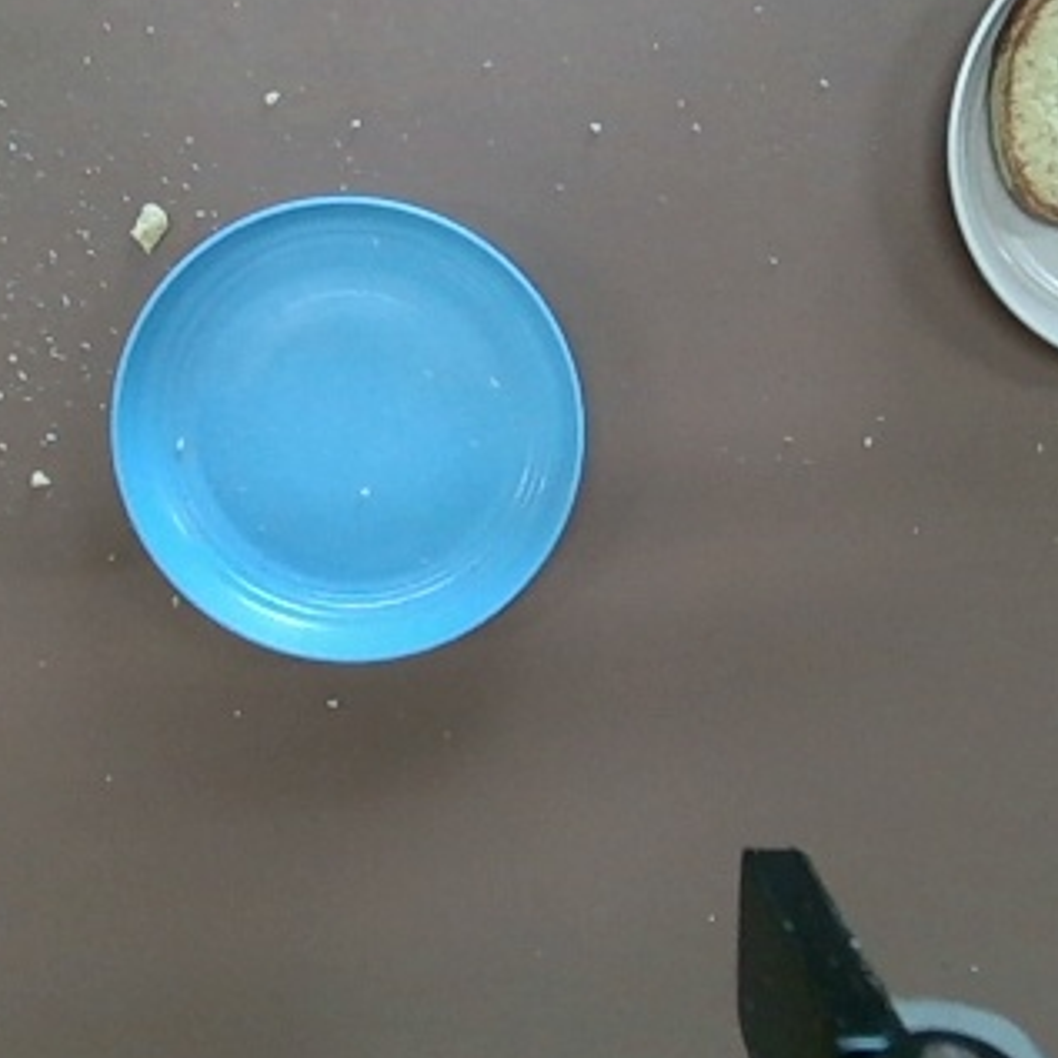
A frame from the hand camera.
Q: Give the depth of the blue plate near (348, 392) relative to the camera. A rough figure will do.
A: 56 centimetres
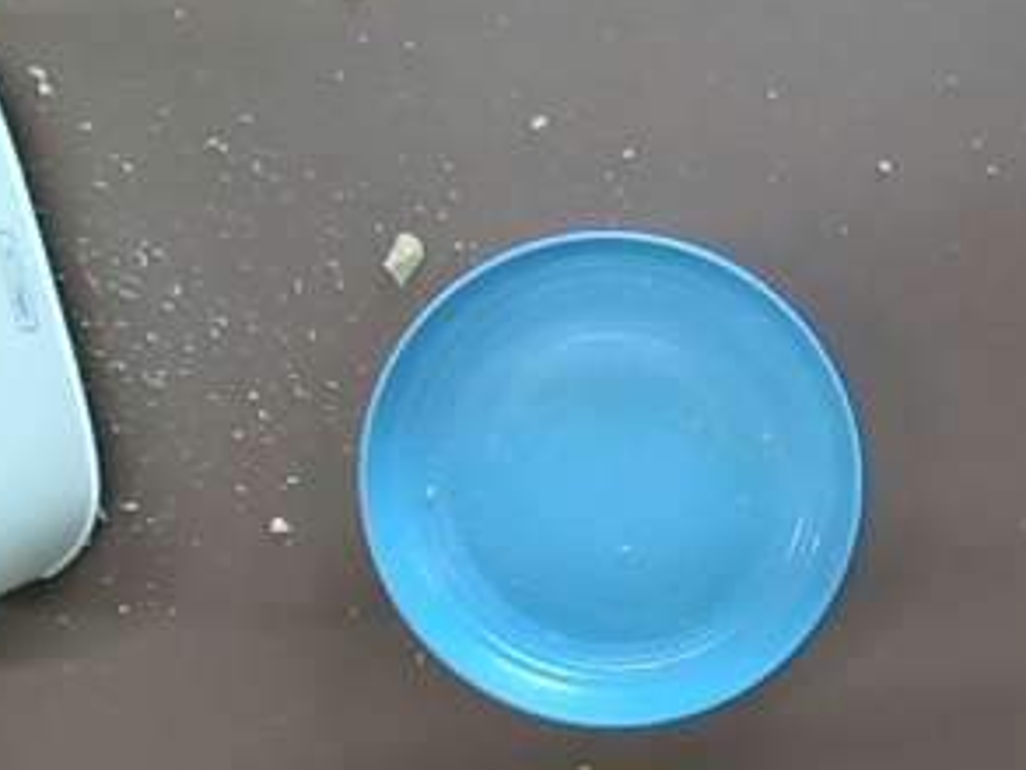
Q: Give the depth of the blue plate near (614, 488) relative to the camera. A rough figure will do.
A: 55 centimetres
